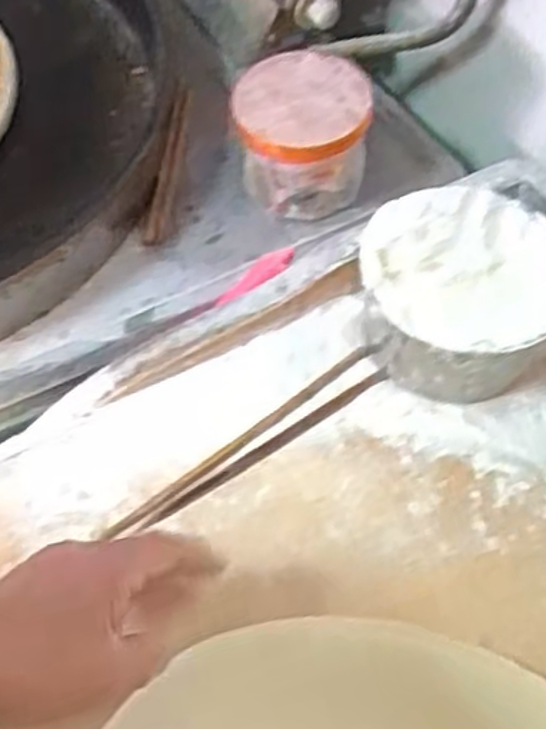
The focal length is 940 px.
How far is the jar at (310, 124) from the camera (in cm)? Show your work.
Edges: (301, 49), (301, 220)
True span ≈ 12.7 cm
Span in the image = 220 − 49 = 171 px
Depth = focal length × true span ÷ span in the image = 940 × 12.7 ÷ 171 = 69.8 cm
